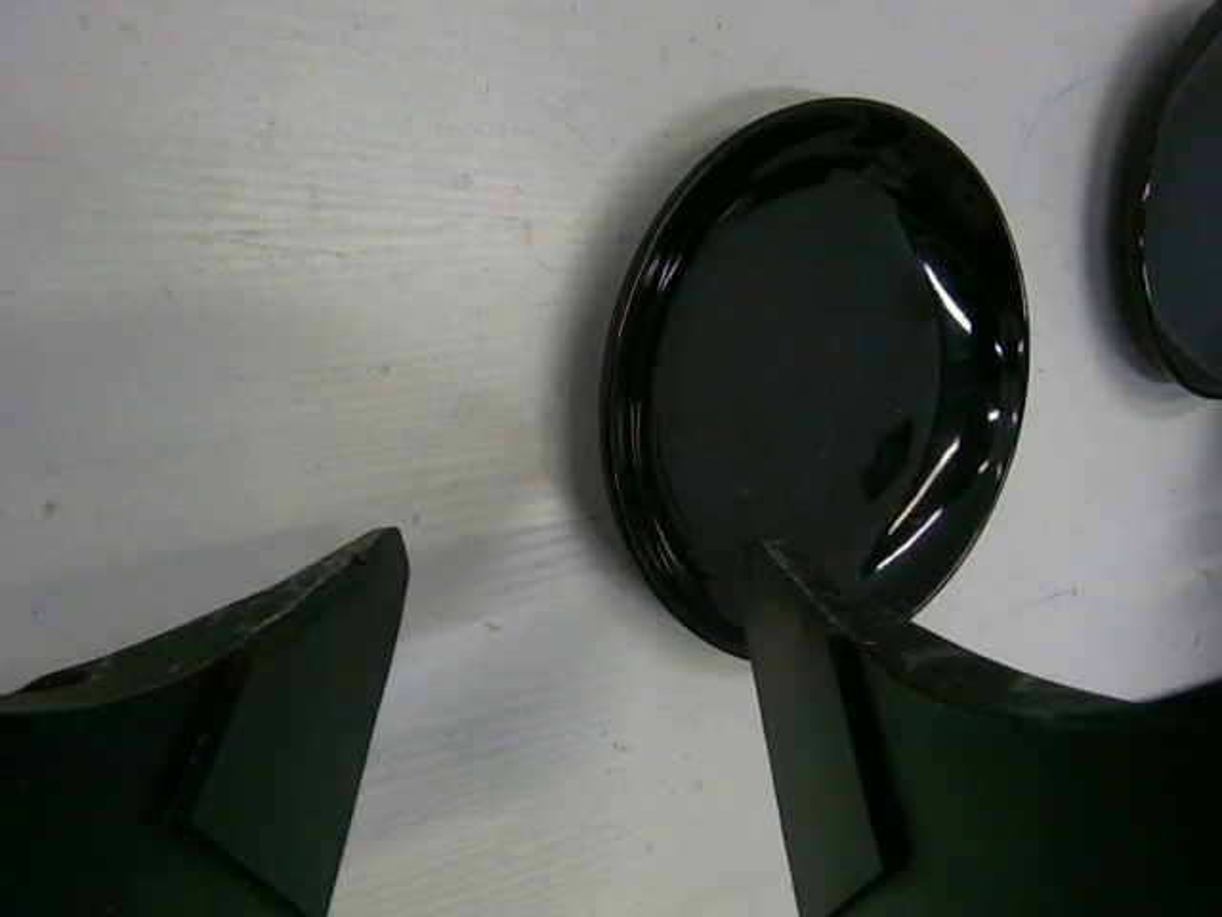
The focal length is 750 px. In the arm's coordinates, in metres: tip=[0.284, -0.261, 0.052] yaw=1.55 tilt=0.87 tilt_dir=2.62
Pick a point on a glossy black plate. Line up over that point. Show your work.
Glossy black plate: at (816, 362)
Spot straight below the gripper: (503, 517)
Gap right in the image ≈ 0.088 m
Gap up in the image ≈ 0.037 m
Image right, in the arm's axes = (cos(yaw), sin(yaw)) = (cos(1.55), sin(1.55)) = (0.021, 1.000)
Image up, in the arm's axes = (-sin(yaw), cos(yaw)) = (-1.000, 0.021)
Move = gap right × image right + gap up × image up = 0.088 × (0.021, 1.000) + 0.037 × (-1.000, 0.021) = (-0.035, 0.089) m
New position = tip + move = (0.284, -0.261) + (-0.035, 0.089) = (0.249, -0.172) m
Length of the move = √((-0.035)² + 0.089²) = 0.096 m
Lined up to begin with (within 0.02 m)? 0.096 ≥ 0.02, so no
